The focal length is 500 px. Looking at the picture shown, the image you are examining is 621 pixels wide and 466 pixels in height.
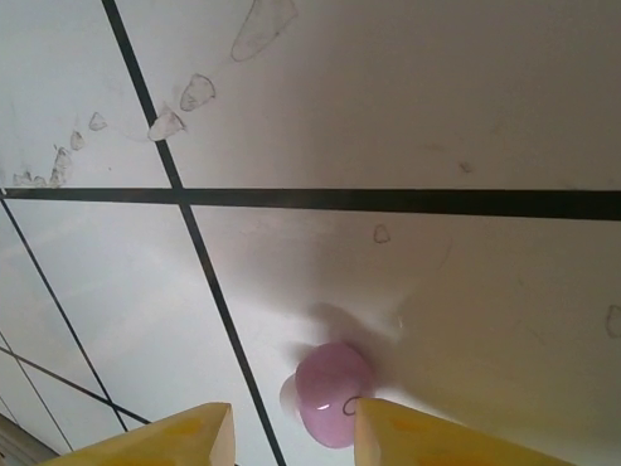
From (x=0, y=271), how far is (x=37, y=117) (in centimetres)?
11.3

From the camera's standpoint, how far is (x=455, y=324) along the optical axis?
0.083 metres

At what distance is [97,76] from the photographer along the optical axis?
105 mm

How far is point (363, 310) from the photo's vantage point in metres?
0.093

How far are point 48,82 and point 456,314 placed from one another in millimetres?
106

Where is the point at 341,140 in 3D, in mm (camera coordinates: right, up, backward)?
(5, 14, -78)

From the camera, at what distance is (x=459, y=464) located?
0.071 meters

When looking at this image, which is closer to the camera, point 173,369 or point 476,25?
point 476,25

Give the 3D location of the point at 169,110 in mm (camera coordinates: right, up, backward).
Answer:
(-28, 24, -97)

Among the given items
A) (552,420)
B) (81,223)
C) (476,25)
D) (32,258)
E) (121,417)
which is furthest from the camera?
(121,417)

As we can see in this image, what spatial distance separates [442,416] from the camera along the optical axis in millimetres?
95

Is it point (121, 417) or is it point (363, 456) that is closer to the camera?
point (363, 456)

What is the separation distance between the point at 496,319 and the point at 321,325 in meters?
0.037

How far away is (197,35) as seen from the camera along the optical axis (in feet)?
0.276

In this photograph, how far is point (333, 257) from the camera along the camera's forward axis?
0.091 metres

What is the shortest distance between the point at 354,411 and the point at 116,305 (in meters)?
0.093

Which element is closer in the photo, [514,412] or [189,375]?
[514,412]

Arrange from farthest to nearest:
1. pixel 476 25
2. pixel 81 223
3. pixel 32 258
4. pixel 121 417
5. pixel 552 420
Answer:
pixel 121 417 > pixel 32 258 > pixel 81 223 > pixel 552 420 > pixel 476 25

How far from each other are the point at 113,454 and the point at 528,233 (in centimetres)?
6.5

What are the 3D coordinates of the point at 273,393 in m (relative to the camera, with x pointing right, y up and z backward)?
(-0.009, -0.041, -0.127)

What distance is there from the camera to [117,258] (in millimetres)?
140

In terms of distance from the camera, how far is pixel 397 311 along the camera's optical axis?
8.9 cm
